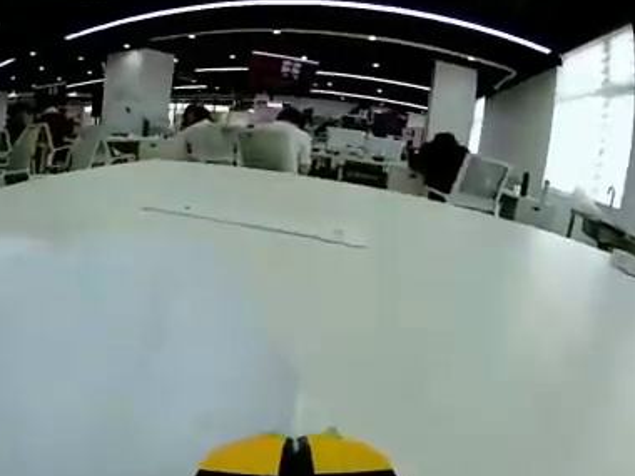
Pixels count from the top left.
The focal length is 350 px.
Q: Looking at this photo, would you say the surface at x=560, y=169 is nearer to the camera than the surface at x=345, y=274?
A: nope
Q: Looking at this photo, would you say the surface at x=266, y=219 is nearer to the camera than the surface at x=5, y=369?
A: nope
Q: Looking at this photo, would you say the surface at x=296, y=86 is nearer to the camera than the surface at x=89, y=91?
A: yep
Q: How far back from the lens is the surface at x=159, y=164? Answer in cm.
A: 92.8 centimeters
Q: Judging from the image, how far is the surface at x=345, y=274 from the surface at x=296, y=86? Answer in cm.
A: 294.6 centimeters
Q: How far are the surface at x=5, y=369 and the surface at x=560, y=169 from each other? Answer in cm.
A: 436.2 centimeters
